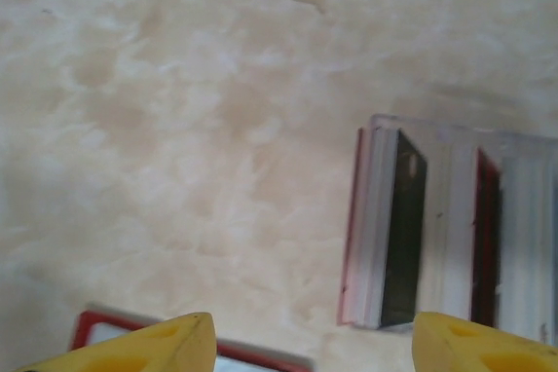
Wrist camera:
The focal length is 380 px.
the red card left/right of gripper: Right
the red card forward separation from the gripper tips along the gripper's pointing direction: 7.4 centimeters
